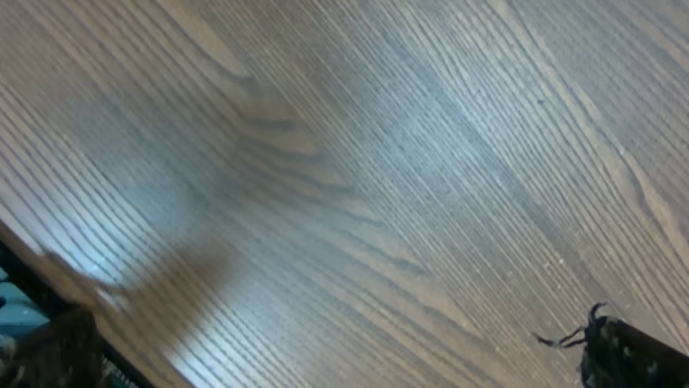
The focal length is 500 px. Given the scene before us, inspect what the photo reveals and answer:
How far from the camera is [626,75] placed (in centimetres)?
33.7

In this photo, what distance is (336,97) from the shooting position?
33.2 cm

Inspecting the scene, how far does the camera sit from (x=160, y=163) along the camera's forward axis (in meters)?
0.336

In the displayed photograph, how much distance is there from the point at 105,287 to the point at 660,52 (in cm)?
41.8

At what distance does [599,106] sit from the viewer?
0.340 meters

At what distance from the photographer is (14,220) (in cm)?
33.9

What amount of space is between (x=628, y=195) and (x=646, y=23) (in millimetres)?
120

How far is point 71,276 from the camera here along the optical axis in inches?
13.77

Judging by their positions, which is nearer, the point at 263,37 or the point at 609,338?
the point at 609,338

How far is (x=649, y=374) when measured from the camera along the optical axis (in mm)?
77

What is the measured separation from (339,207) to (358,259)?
0.040m

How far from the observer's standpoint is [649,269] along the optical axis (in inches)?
14.47

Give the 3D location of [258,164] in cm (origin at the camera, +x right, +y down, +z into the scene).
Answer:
(-5.8, -2.0, 33.9)

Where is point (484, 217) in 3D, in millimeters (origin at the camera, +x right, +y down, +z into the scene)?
(99, 16, 354)

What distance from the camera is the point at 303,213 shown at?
34.7 centimetres

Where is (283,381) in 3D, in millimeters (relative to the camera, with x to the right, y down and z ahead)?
(-45, 137, 374)

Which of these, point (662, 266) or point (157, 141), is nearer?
point (157, 141)

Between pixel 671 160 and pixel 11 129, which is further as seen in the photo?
pixel 671 160

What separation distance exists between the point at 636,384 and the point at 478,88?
0.909 feet

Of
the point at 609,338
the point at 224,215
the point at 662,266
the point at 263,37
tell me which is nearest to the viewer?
the point at 609,338

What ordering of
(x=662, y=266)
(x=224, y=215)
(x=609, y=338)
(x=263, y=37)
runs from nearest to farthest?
1. (x=609, y=338)
2. (x=263, y=37)
3. (x=224, y=215)
4. (x=662, y=266)

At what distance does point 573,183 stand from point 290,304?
8.58 inches
